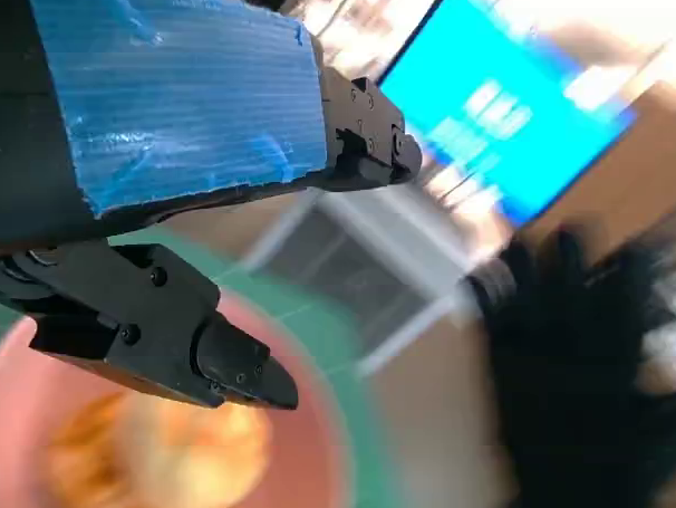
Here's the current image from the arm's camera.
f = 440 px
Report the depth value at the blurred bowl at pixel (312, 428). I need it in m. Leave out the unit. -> 0.307
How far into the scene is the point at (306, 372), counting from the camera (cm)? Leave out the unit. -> 32.9
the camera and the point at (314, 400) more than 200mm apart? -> yes
